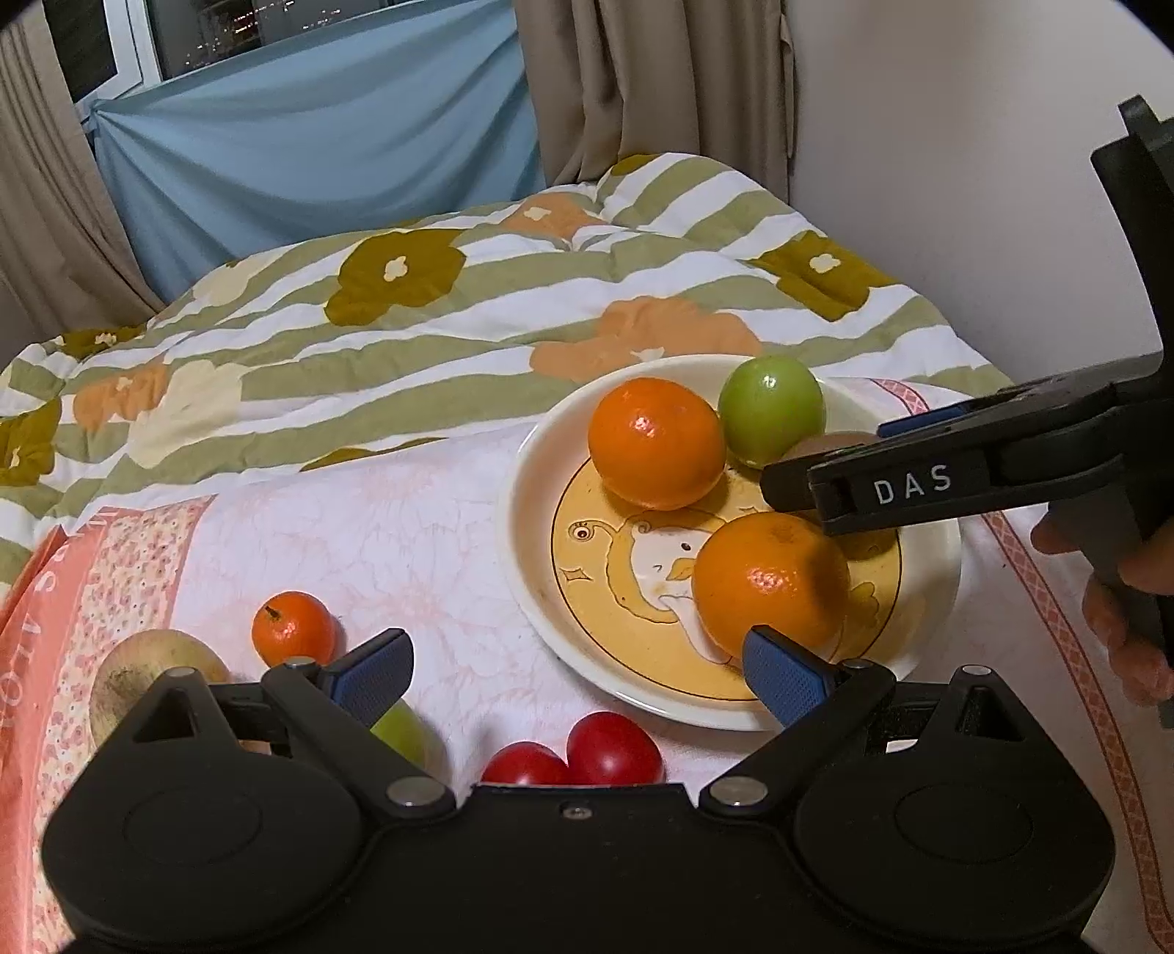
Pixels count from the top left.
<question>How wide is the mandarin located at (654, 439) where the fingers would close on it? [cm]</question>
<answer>about 6.0 centimetres</answer>
